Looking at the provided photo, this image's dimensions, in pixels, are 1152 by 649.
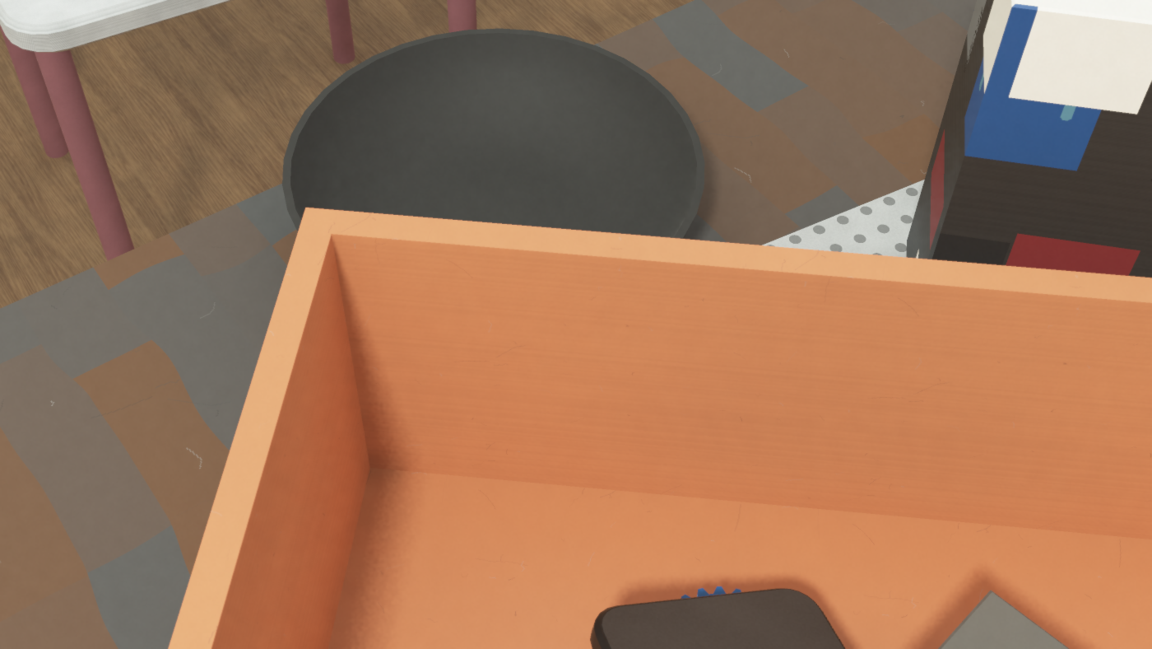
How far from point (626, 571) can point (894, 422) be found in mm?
100

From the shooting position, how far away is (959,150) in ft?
1.516

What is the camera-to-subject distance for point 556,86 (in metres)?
0.587

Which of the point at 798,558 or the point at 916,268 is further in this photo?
the point at 798,558

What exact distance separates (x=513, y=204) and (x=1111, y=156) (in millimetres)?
233

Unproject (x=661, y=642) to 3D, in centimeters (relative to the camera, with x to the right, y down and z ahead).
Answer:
(2.4, 9.1, 40.0)

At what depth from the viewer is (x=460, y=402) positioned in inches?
17.71

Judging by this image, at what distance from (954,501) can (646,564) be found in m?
0.105

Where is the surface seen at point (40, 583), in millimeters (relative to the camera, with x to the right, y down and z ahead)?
(-175, 85, 456)

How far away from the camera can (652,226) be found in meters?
0.543

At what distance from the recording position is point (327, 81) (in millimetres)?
1802

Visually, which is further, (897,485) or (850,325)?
(897,485)

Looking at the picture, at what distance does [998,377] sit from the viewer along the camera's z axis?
16.32 inches

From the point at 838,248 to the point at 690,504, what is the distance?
0.141m

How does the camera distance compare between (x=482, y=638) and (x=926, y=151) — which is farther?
(x=926, y=151)

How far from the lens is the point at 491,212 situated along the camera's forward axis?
0.563 meters

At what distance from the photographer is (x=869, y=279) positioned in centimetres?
38.8
